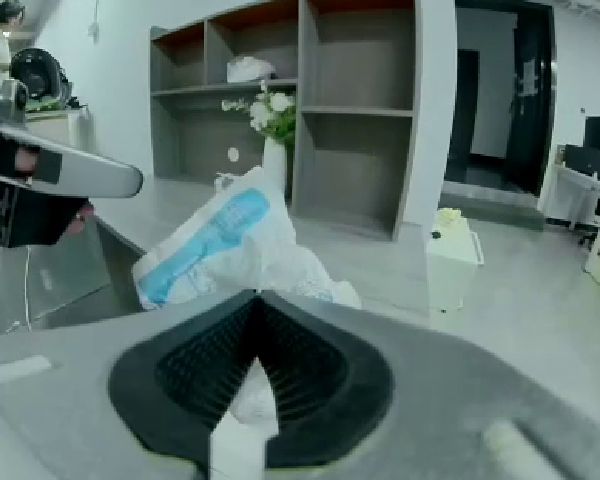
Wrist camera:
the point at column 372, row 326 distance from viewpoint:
0.082m
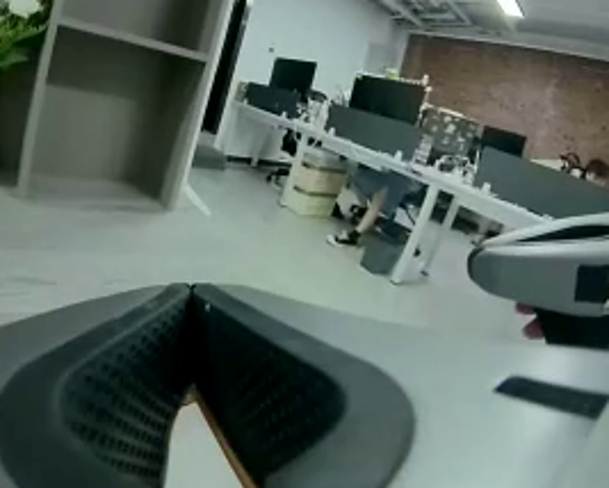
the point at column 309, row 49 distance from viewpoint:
3.793m
